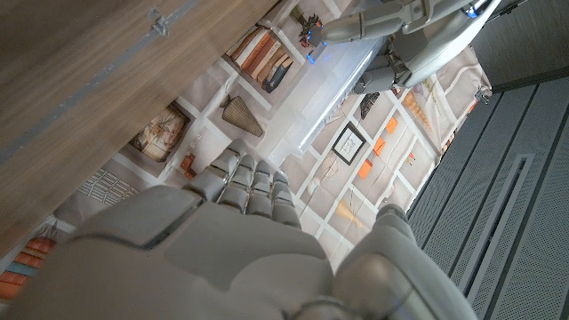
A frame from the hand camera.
In this picture, how far from the camera is the translucent syringe at (x=342, y=89)?
approximately 0.184 meters

I'm trying to figure out if the point at (x=425, y=148) or the point at (x=449, y=38) is closer to the camera. Which?
the point at (x=449, y=38)

When you look at this picture and think about how far things are from the camera, which would you say is nearer, the point at (x=494, y=187) or the point at (x=132, y=150)?
the point at (x=132, y=150)

closer to camera: the point at (x=351, y=185) or the point at (x=119, y=12)?
the point at (x=119, y=12)

